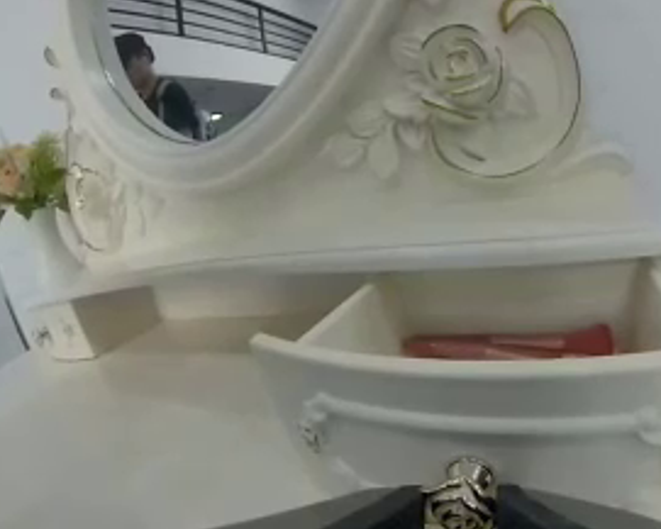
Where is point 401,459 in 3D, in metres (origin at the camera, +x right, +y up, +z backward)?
(0.020, -0.064, -0.110)

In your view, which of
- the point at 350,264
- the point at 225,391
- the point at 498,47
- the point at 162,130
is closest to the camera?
the point at 350,264

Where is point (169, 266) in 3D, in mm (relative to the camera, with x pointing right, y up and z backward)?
(-116, 0, -276)

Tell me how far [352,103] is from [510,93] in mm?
123

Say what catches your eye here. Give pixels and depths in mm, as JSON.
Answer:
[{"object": "knob", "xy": [467, 505], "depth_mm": 88}]

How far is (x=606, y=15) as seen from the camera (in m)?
0.196

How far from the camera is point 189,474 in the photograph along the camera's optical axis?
7.71 inches

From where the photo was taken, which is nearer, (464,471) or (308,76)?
(464,471)

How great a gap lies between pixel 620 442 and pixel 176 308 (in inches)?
19.39

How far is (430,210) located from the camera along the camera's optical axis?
0.288 m

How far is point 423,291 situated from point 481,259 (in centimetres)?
4.8

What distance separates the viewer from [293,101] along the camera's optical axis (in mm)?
303

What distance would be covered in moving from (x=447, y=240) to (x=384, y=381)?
0.078m

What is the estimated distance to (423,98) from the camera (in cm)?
24.8

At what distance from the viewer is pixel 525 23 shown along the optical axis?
208 millimetres

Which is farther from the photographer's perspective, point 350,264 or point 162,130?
point 162,130

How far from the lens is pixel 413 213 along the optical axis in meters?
0.296

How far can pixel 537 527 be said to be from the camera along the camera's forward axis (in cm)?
6.4
